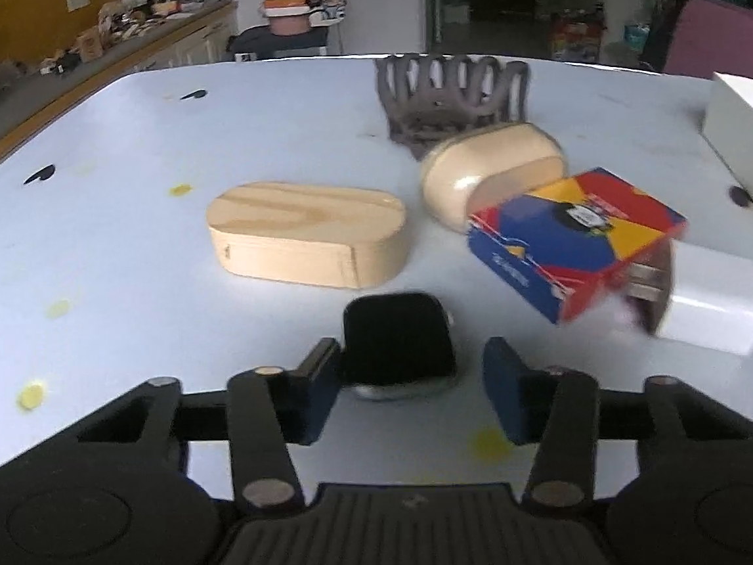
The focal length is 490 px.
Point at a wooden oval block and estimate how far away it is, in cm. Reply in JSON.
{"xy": [281, 232], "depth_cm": 19.4}
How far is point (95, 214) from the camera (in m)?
0.25
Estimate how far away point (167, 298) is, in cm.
19.5
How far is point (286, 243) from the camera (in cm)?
19.1
